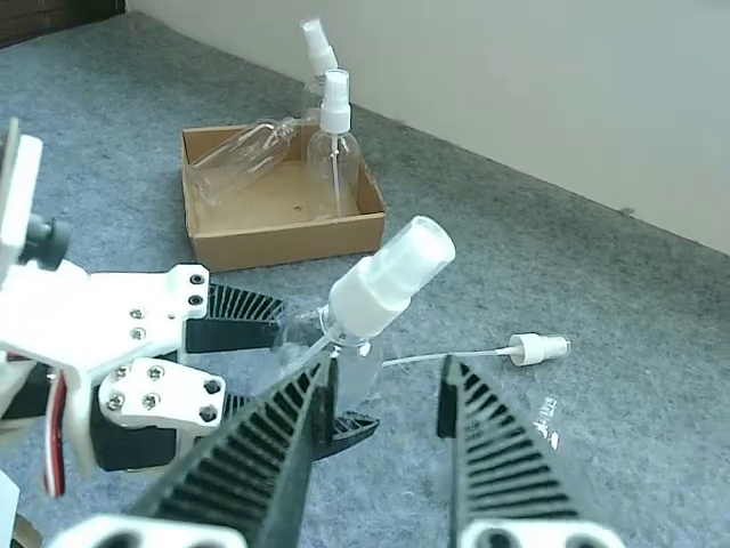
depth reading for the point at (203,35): 694 millimetres
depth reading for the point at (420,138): 583 millimetres
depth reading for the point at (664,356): 400 millimetres
